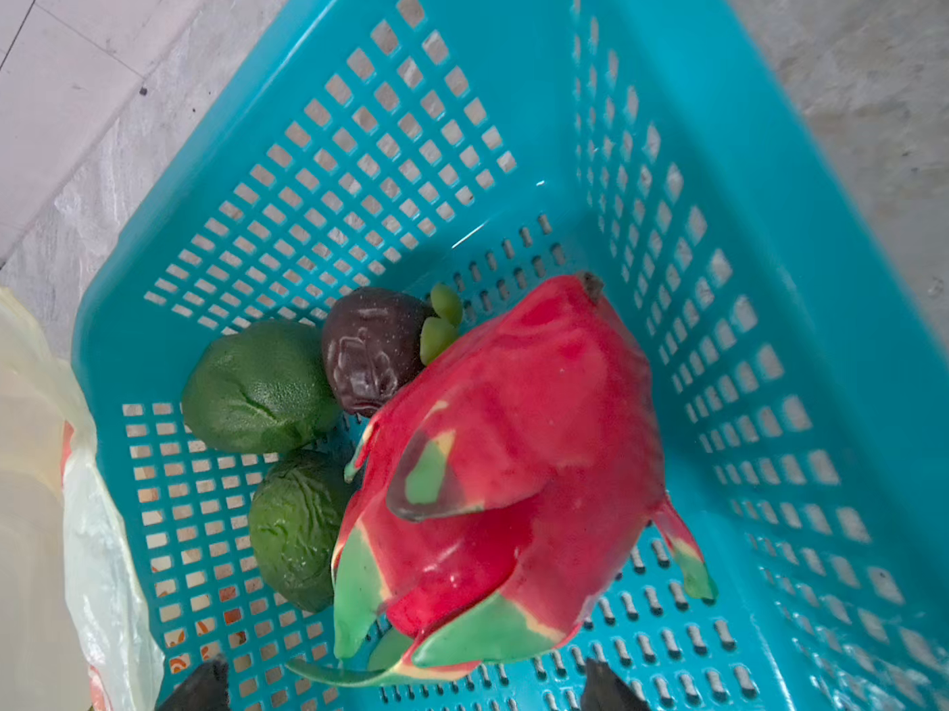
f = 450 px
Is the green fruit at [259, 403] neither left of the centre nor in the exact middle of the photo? no
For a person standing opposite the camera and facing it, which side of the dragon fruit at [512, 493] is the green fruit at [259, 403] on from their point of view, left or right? right
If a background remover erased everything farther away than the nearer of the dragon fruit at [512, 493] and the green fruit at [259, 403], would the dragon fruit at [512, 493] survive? yes
